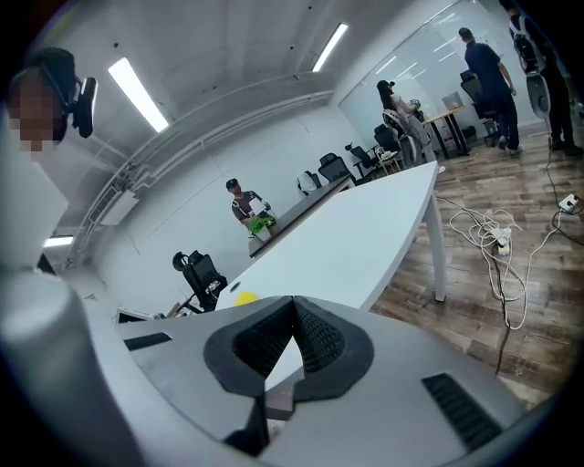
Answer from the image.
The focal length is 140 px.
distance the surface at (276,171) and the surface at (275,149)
The straight-line distance between the surface at (276,171) and the surface at (275,149) is 0.6 metres.
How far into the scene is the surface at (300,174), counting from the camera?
The depth of the surface at (300,174) is 3.2 metres.
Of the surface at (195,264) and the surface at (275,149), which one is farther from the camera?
Of the surface at (275,149) and the surface at (195,264), the camera is farther from the surface at (275,149).
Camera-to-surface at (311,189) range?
The surface at (311,189) lies at roughly 3.1 metres from the camera.
